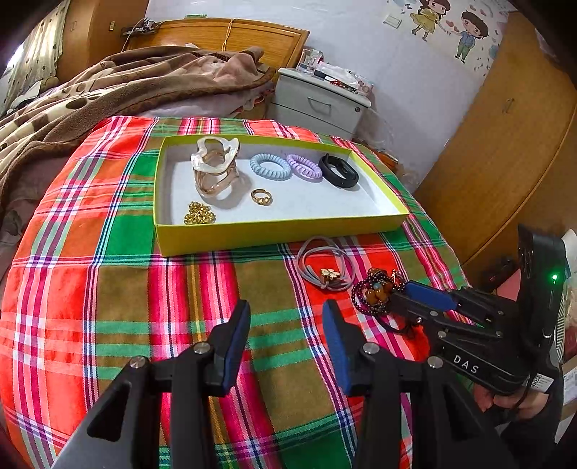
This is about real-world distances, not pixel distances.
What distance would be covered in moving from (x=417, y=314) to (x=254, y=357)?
0.129 metres

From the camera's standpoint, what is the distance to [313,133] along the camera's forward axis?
1.292 ft

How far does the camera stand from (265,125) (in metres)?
0.344

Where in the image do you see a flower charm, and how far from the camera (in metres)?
(330, 276), 0.173 metres

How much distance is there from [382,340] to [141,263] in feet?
0.670

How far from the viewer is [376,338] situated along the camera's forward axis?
0.166 meters

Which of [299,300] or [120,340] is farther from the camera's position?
[299,300]

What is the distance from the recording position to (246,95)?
647 millimetres

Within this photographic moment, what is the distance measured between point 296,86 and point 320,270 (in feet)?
2.850

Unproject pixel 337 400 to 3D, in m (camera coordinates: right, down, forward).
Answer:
(0.036, 0.103, 0.122)

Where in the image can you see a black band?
[338, 170]

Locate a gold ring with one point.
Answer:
[261, 197]

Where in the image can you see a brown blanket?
[108,83]

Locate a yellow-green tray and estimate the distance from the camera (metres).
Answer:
(281,231), 0.180 metres

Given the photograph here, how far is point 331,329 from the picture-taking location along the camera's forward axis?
101 millimetres

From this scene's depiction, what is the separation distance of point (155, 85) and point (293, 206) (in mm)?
521

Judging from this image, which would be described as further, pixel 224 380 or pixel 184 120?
pixel 184 120

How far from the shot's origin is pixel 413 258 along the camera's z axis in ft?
0.823

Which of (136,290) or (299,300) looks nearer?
(136,290)

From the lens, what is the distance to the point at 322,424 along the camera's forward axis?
10.9 cm

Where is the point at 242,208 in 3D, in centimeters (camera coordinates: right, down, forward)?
(-4.1, -3.8, 20.9)

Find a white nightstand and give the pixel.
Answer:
(321, 101)

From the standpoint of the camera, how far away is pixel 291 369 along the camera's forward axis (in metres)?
0.133
